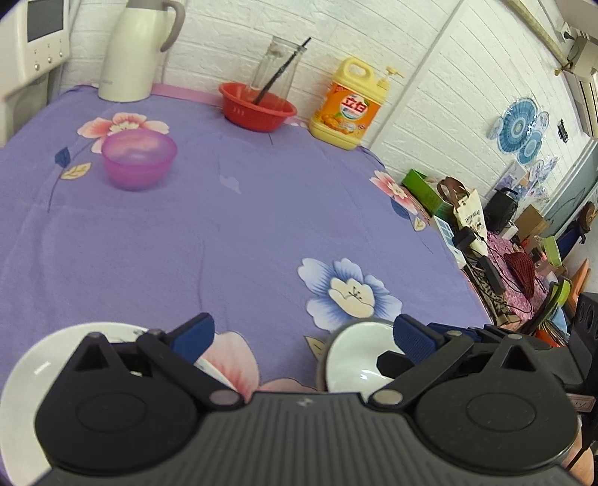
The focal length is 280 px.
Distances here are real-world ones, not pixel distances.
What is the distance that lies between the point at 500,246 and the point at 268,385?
4.514ft

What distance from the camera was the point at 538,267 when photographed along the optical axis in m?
1.229

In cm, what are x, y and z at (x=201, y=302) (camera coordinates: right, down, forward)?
(-9.6, 4.8, 23.4)

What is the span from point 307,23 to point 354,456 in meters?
0.757

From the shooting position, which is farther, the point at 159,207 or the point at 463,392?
the point at 159,207

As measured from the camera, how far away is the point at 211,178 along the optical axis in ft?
1.194

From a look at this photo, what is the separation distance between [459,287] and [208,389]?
51.2 cm

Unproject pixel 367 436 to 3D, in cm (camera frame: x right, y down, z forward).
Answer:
(1.2, 3.9, 4.7)

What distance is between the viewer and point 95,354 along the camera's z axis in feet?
0.232

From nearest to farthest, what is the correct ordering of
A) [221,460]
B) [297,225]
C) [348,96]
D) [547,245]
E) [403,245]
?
[221,460], [297,225], [403,245], [348,96], [547,245]

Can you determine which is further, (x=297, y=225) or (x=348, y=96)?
(x=348, y=96)

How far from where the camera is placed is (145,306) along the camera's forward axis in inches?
8.02

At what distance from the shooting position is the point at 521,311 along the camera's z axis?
777 mm

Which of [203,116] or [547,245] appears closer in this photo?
[203,116]

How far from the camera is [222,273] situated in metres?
0.266

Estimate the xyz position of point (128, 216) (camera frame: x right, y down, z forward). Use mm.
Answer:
(-195, -34, 254)

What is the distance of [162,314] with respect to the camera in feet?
0.678

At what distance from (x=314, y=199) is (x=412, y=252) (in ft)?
0.646

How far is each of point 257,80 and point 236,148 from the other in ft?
0.578

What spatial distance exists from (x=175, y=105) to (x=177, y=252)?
1.350ft

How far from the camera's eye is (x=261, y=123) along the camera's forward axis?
1.733ft

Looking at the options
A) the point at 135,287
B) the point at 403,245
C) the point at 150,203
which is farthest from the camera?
the point at 403,245

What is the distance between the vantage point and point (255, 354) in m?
0.223
